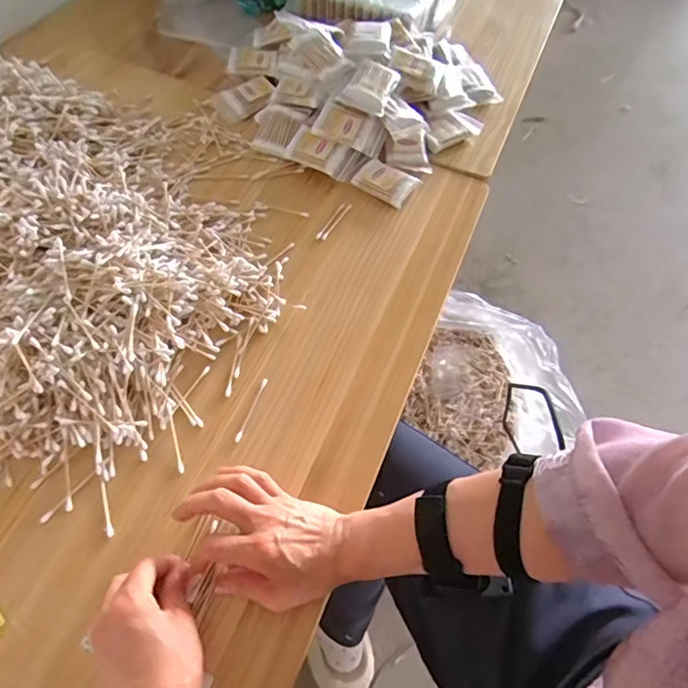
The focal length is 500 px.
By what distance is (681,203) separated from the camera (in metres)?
1.492

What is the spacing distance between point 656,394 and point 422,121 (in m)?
0.882

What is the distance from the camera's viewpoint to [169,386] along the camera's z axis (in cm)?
53.3

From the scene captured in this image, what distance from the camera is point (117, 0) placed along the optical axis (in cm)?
98.9

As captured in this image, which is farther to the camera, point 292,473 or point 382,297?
point 382,297

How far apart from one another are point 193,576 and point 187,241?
1.254 feet

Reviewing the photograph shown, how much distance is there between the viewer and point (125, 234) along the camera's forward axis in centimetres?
56.7

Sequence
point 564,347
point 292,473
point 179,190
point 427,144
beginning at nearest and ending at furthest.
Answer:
point 292,473 < point 179,190 < point 427,144 < point 564,347

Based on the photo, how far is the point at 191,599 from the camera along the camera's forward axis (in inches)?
16.95

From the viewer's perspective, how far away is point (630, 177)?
4.958 feet

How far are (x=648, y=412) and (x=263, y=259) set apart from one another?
3.281 ft

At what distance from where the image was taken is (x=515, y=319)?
1.027m

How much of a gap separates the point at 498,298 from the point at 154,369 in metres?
1.057

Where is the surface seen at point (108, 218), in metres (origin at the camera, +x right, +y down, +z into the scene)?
(-0.270, -0.144, 0.580)

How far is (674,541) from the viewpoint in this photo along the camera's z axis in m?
0.277

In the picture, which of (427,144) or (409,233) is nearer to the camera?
(409,233)

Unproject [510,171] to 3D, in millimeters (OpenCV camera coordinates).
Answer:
(503, -523, 1530)

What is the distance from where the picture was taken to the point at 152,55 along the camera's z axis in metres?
1.058

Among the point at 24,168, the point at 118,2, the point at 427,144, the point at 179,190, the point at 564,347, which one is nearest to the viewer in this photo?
the point at 24,168

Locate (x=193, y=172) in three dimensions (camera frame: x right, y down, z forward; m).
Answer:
(-0.209, -0.238, 0.700)

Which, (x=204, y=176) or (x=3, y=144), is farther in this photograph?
(x=204, y=176)

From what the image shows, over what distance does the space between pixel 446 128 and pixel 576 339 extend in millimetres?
717

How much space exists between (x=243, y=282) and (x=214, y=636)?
365 millimetres
